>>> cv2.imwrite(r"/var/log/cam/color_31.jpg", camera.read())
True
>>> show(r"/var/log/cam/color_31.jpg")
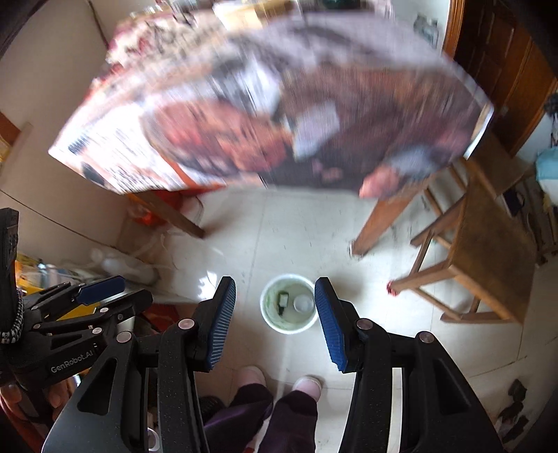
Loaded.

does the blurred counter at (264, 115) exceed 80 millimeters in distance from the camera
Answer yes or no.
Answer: yes
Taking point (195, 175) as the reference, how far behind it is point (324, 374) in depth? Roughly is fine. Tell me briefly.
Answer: Roughly 316 millimeters.
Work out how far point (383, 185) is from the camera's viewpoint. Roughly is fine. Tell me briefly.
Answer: About 261 millimeters from the camera.
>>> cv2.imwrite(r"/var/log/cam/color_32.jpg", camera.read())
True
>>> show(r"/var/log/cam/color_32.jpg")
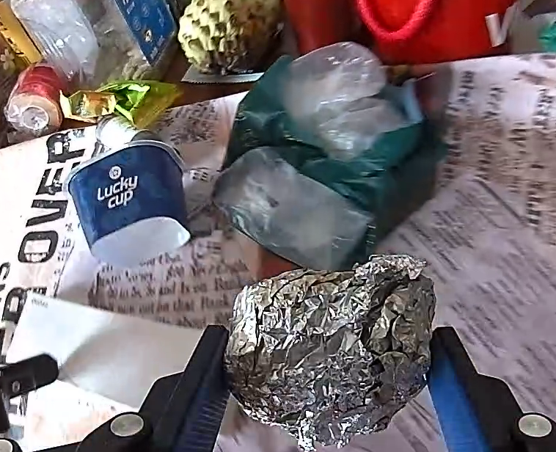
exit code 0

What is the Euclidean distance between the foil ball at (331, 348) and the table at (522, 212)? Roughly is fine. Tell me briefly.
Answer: Just about 176 millimeters.
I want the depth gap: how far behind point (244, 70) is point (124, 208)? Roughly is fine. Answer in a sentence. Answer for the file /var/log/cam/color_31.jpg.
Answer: Point (124, 208) sits 789 millimeters further back.
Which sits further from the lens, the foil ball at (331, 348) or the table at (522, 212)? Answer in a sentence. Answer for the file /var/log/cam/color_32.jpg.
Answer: That's the table.
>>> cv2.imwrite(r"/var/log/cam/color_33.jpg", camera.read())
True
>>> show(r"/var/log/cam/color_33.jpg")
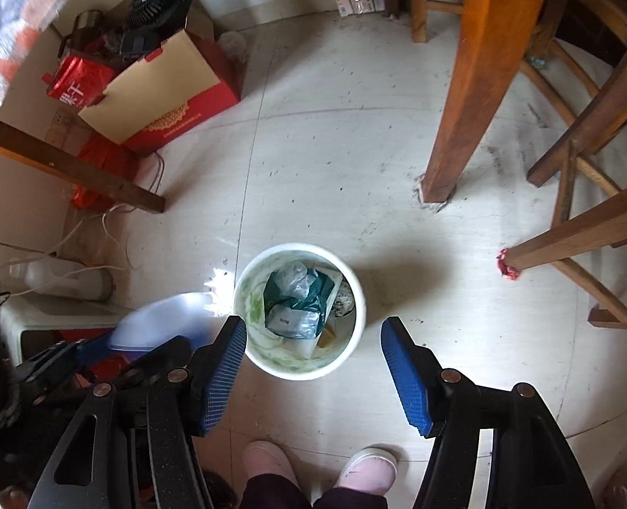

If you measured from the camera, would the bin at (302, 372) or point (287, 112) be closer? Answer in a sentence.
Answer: The bin at (302, 372) is closer.
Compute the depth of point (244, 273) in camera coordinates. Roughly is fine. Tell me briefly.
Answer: Roughly 361 millimeters.
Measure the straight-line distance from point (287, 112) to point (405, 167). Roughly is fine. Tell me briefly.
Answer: Roughly 307 millimeters.
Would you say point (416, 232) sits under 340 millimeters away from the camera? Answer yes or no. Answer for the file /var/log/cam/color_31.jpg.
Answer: no
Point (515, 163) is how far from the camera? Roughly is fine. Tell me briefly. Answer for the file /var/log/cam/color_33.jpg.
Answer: Roughly 443 millimeters from the viewpoint.
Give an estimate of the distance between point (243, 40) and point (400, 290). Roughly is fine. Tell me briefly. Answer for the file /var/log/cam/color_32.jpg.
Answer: ~250 millimeters
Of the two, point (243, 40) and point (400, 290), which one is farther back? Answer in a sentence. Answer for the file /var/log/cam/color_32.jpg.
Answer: Point (243, 40) is farther.
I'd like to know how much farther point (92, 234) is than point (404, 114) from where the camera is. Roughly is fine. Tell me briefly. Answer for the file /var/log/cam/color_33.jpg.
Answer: Close to 182 millimeters.
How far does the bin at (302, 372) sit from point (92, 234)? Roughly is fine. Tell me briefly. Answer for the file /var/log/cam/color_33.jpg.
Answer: 860 millimeters
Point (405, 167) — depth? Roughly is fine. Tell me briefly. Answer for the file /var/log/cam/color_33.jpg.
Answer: 501 millimeters.
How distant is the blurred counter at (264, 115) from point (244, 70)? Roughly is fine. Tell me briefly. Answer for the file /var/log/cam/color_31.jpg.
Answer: Around 53 millimeters, point to point.
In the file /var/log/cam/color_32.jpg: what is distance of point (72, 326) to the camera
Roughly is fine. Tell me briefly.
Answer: Looks like 247 millimeters.
